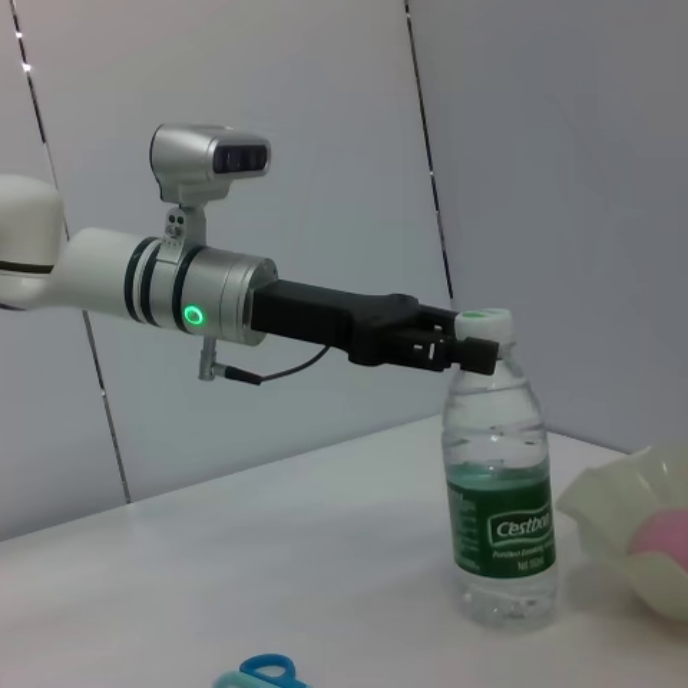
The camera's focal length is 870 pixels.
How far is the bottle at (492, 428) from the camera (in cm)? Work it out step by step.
Actual span ~ 18.4 cm
Edges: (480, 311), (514, 626)
Apparent span = sqrt((514 - 480)**2 + (626 - 311)**2) = 317 px
Depth = focal length * actual span / apparent span = 870 * 18.4 / 317 = 50.5 cm
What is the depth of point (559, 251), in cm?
79.7
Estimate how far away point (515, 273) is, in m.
0.872
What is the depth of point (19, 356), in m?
0.873
